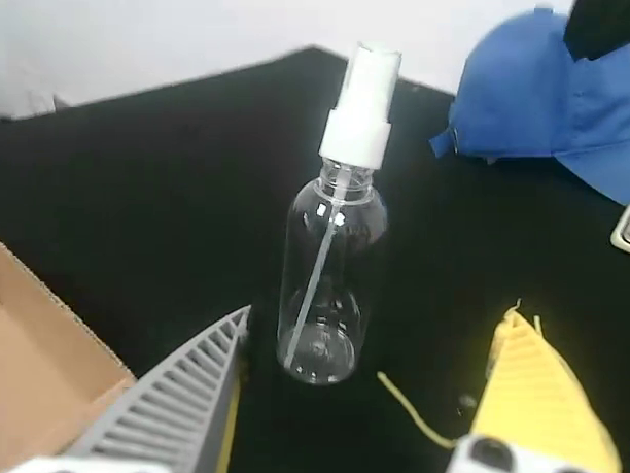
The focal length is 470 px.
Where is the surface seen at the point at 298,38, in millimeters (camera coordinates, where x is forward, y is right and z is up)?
(704, -26, 297)

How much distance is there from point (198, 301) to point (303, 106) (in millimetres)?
320

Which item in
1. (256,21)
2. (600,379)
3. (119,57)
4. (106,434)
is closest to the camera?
(106,434)

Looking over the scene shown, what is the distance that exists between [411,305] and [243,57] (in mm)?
610

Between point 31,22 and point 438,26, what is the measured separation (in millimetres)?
911

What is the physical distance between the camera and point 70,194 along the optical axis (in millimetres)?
352

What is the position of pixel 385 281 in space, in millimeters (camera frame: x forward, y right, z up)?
(311, 47, -30)

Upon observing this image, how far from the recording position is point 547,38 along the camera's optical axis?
1.267ft

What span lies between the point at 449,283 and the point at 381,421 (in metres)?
0.12

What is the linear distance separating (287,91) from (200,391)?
51.7 centimetres

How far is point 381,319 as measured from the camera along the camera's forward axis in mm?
282

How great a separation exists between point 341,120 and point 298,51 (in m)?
0.60

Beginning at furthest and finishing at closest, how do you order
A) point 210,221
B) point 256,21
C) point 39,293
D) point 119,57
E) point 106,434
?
point 119,57 > point 256,21 > point 210,221 > point 39,293 > point 106,434

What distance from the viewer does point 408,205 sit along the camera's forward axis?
0.39 m

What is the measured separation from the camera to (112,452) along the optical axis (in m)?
0.08

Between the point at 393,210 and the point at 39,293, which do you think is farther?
the point at 393,210

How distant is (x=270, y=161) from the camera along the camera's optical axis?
423 millimetres

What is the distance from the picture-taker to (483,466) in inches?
2.91

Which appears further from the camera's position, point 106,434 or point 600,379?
point 600,379

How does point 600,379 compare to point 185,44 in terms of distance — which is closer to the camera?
point 600,379

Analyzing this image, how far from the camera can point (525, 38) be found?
393mm

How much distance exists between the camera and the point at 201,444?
8.1 cm

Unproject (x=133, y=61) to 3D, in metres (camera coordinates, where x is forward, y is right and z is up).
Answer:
(0.912, -0.356, 0.342)
